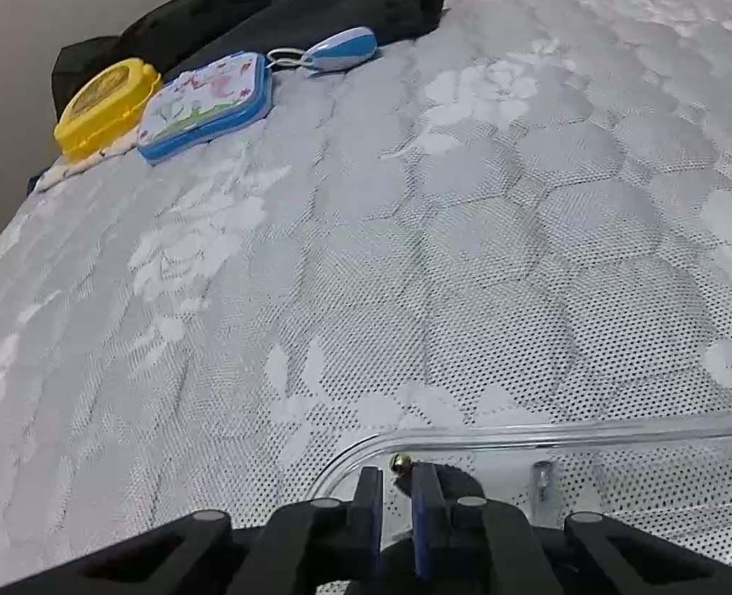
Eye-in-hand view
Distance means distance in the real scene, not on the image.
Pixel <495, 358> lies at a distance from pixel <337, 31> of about 45 centimetres.
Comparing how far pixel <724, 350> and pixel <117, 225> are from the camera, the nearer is pixel <724, 350>.
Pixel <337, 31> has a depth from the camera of 54 centimetres.
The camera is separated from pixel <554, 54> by 45 centimetres.
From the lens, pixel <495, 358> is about 25 centimetres away.
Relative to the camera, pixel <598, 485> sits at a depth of 19 centimetres.
